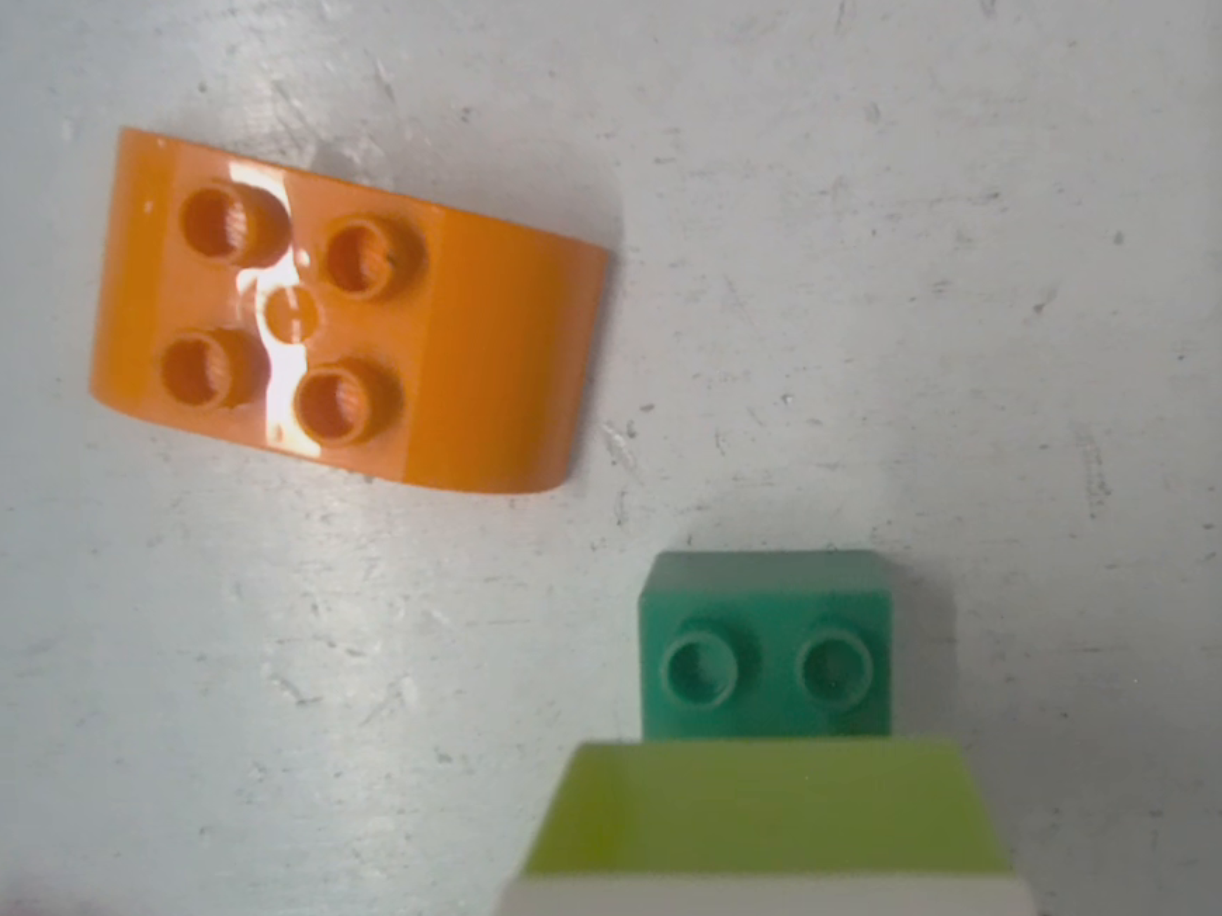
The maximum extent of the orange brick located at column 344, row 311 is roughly 61 mm.
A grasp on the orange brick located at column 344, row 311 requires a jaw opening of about 32 mm.
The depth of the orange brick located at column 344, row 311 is 114 mm.
